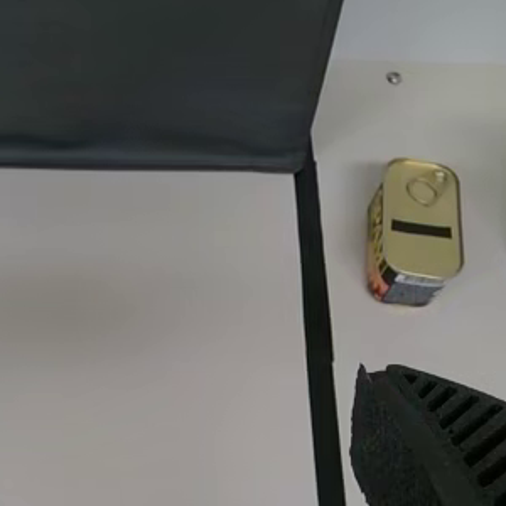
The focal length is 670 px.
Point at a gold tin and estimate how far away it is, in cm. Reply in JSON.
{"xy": [414, 230], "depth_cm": 46.3}
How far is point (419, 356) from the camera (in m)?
0.47
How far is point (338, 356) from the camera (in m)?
0.47
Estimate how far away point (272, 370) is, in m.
0.47
